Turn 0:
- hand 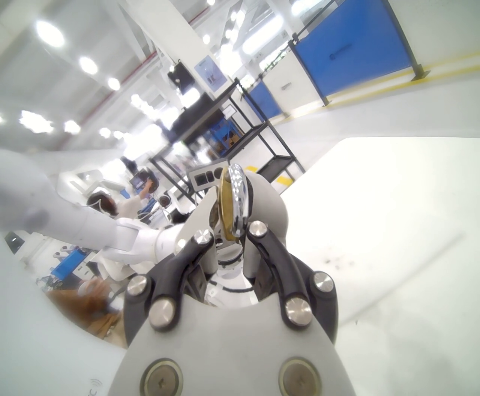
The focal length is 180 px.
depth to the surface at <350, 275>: 0.3 m
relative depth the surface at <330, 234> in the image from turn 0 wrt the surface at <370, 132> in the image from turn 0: -1.2 m
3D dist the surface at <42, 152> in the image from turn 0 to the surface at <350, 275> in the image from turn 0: 5.6 m
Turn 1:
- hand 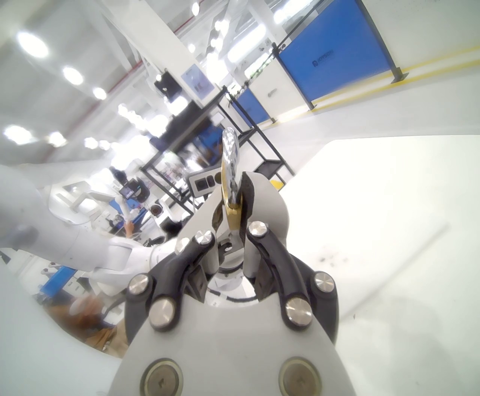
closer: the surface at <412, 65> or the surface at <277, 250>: the surface at <277, 250>
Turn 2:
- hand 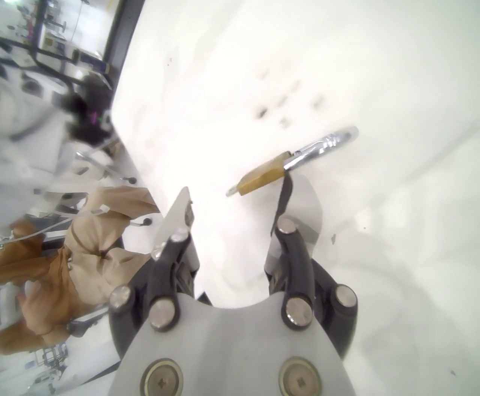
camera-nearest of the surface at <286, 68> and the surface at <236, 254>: the surface at <286, 68>
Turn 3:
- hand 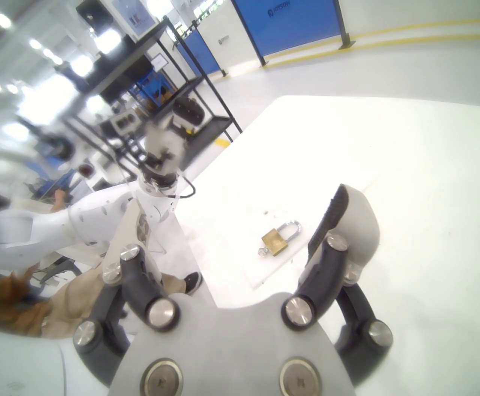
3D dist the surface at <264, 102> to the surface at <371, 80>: 1.1 m
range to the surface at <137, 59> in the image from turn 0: 3.7 m
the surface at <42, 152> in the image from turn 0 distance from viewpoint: 3.7 m
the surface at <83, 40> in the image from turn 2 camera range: 2.5 m
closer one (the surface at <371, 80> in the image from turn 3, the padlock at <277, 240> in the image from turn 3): the padlock at <277, 240> in the image from turn 3
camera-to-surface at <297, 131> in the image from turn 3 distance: 0.5 m
